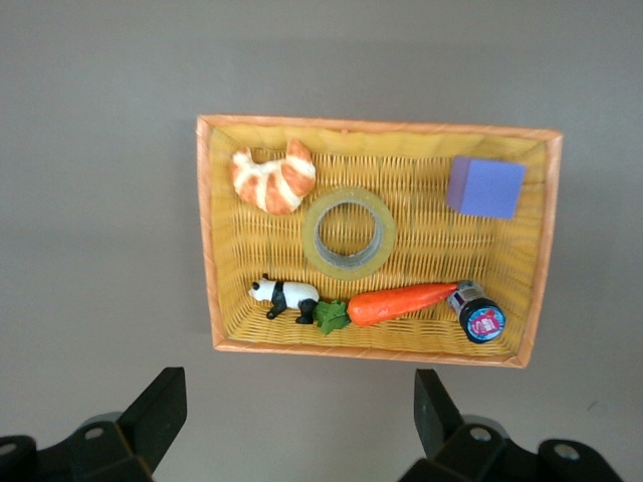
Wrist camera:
estimated depth of pixel (198, 15): 45.2 cm
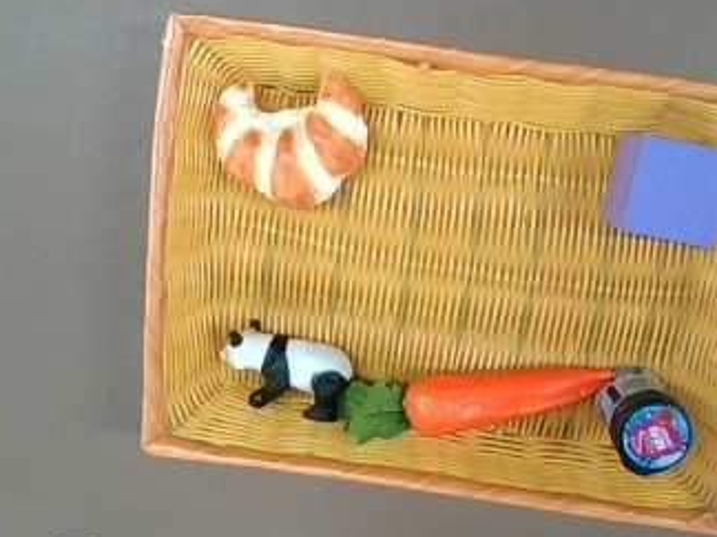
estimated depth of pixel (554, 233): 58.3 cm
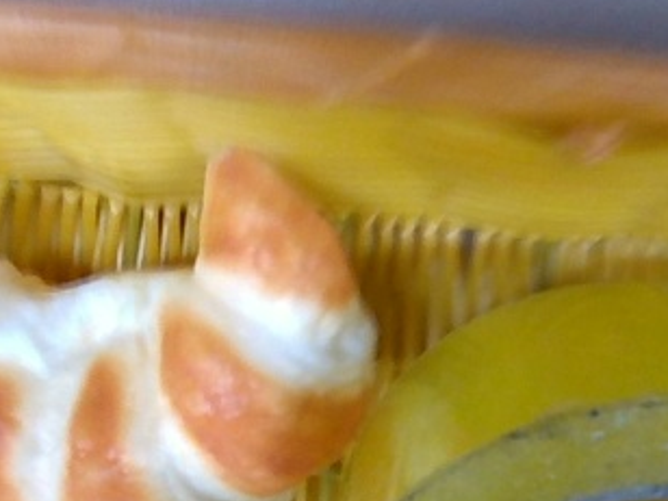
estimated depth of pixel (159, 142): 15.6 cm
